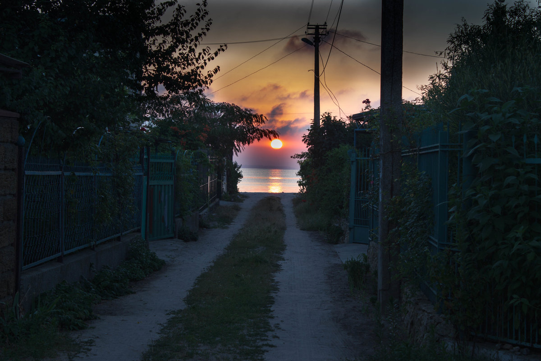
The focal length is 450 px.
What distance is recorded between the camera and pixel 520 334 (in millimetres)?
4254

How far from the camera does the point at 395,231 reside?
654 cm

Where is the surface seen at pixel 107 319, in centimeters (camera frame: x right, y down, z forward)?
(-222, 189, 616)

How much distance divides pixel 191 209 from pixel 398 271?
1040 centimetres

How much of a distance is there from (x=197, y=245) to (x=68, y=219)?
631 cm

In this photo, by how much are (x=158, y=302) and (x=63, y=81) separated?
368 centimetres

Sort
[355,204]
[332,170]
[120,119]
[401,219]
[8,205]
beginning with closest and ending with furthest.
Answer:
[8,205], [401,219], [120,119], [355,204], [332,170]

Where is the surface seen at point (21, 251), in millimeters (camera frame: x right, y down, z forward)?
(-3012, 855, 5465)

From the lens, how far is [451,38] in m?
8.68

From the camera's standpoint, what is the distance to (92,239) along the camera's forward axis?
8.08 metres

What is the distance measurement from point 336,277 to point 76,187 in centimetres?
530

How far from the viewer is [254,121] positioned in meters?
30.6

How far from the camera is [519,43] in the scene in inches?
294

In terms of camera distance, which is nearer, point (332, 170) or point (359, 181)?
point (359, 181)

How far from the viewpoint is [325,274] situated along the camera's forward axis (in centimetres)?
968

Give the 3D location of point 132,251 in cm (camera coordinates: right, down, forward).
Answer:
(-300, 154, 983)

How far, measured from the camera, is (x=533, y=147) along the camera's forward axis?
4449 millimetres

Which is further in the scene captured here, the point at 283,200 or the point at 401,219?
the point at 283,200

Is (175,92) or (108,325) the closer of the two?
(108,325)

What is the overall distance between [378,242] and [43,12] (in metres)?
7.04

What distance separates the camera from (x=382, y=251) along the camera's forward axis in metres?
6.79

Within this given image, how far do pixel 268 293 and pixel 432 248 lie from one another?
3.27m

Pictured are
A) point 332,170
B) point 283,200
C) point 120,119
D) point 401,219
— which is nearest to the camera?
point 401,219
